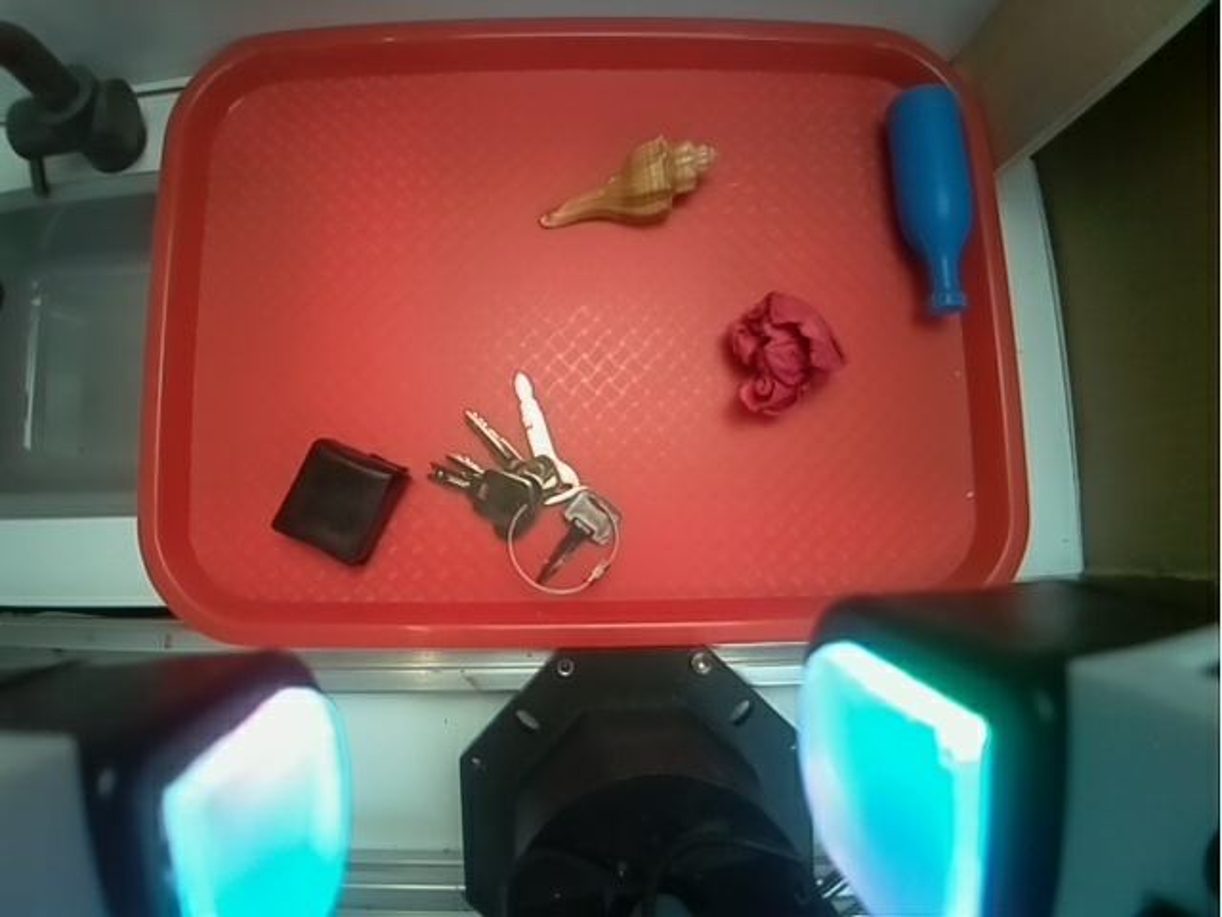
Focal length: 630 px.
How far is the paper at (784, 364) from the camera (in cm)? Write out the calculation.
Real span ≈ 4.5 cm
Edges: (743, 313), (807, 392)
Span in the image = √((807 − 743)² + (392 − 313)²) = 102 px
Depth = focal length × real span / span in the image = 630 × 4.5 / 102 = 27.8 cm
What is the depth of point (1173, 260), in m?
0.240
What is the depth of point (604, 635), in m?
0.275
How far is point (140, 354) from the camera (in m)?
0.298
